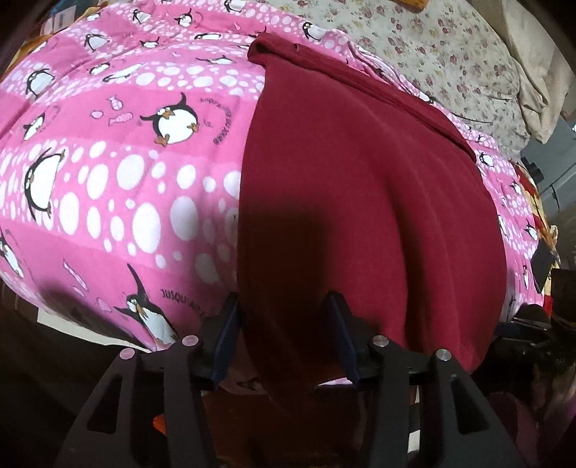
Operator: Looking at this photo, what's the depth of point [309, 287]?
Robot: About 11.1cm.
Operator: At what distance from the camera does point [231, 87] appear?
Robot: About 15.3cm.
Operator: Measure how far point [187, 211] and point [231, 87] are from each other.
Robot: About 12.5cm.
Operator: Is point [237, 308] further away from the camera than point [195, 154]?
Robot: No.
